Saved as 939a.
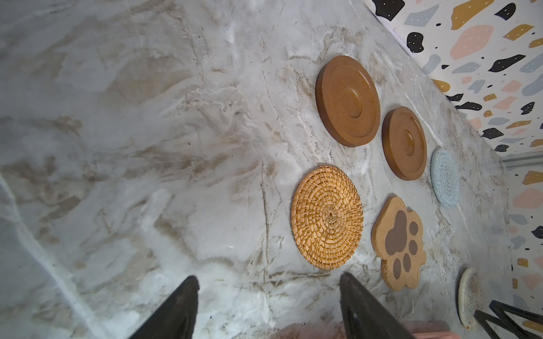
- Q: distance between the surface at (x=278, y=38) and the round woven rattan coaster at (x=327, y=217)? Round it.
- 8 inches
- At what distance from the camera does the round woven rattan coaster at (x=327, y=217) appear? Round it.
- 8 inches
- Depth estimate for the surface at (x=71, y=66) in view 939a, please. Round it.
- 5 inches
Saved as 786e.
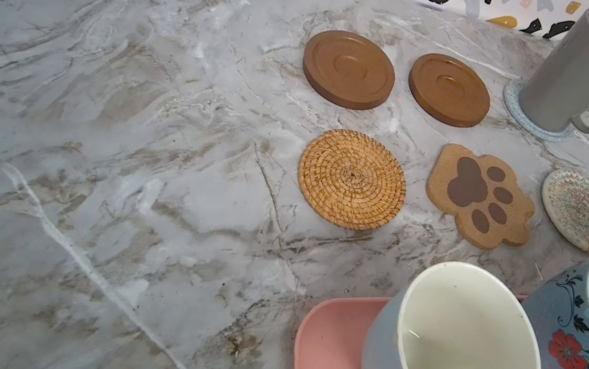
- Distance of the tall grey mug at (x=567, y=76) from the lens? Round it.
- 14 inches
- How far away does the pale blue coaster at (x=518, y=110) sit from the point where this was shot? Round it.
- 16 inches
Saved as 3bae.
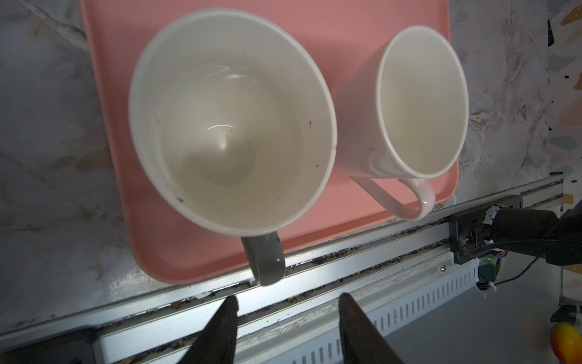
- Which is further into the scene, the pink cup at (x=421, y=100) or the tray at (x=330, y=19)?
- the tray
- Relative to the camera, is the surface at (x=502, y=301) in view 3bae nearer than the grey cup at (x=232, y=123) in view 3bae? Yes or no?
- no
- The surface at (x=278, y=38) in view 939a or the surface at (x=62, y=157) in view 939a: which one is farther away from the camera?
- the surface at (x=278, y=38) in view 939a
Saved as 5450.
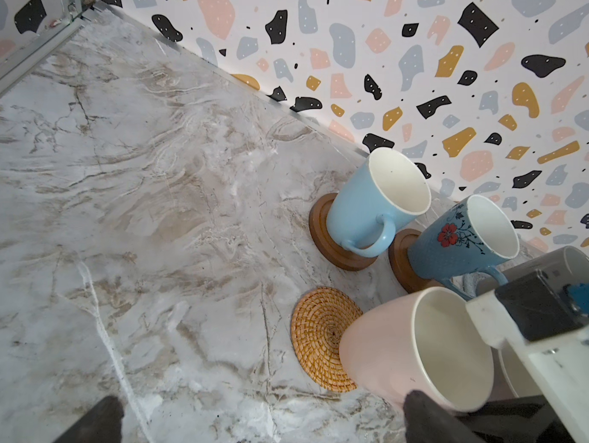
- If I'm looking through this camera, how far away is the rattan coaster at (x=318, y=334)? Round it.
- 12 inches
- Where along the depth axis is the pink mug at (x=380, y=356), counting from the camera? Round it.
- 9 inches
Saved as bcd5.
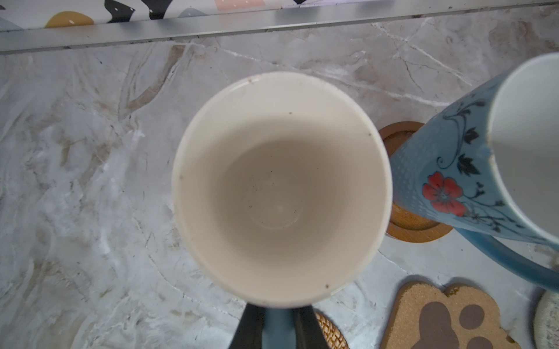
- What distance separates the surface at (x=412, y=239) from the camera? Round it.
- 7 inches
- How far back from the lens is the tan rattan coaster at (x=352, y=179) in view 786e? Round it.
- 13 inches
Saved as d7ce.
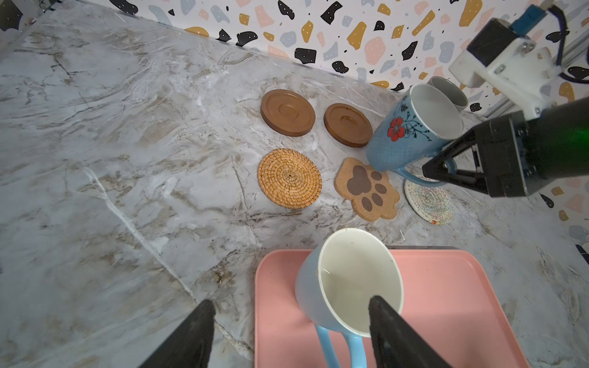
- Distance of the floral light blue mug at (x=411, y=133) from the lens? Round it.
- 10 inches
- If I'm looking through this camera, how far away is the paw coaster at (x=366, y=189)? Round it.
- 14 inches
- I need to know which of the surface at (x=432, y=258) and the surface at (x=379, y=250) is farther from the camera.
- the surface at (x=432, y=258)
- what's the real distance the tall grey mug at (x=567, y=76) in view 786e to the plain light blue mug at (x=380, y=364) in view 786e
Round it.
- 15 inches
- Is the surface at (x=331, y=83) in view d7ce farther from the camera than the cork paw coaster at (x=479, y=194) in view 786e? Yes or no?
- yes
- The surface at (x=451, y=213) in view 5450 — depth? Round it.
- 15 inches
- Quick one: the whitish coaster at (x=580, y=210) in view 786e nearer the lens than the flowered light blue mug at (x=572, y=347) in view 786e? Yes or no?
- no
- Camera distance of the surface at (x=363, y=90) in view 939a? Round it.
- 10 inches
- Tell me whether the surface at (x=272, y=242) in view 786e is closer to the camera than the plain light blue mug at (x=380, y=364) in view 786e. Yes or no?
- no
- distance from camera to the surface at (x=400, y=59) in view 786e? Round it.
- 17 inches
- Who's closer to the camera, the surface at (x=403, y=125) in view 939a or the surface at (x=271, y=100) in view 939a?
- the surface at (x=271, y=100) in view 939a
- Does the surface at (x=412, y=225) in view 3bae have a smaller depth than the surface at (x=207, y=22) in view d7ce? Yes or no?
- yes
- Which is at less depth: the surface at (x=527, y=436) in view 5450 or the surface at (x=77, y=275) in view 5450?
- the surface at (x=527, y=436) in view 5450
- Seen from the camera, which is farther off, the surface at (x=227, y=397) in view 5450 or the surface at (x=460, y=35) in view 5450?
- the surface at (x=460, y=35) in view 5450
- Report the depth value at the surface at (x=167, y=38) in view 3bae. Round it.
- 3 inches
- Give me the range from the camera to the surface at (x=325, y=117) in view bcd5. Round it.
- 3 inches
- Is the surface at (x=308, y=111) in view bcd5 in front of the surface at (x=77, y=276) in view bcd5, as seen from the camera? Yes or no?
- yes
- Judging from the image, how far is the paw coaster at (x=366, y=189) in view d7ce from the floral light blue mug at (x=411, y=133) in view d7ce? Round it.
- 5 inches
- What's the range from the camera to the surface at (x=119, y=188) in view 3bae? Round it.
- 5 inches
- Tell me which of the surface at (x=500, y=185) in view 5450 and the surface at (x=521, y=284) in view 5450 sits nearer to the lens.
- the surface at (x=521, y=284) in view 5450
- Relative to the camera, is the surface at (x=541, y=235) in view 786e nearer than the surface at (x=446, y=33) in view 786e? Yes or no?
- yes
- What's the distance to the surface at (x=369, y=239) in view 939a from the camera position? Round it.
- 10 inches
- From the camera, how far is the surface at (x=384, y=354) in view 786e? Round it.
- 7 inches
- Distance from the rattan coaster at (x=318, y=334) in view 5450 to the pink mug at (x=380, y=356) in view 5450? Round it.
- 4 inches
